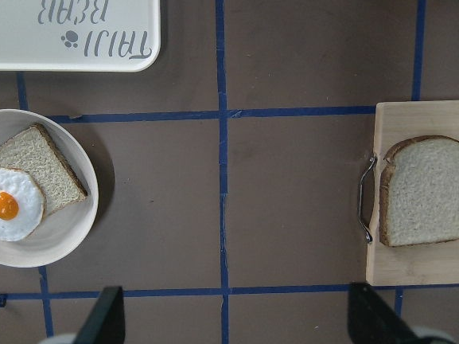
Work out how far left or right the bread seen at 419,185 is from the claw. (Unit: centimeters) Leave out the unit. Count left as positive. -24.6
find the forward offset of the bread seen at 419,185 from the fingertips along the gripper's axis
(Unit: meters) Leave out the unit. 0.289
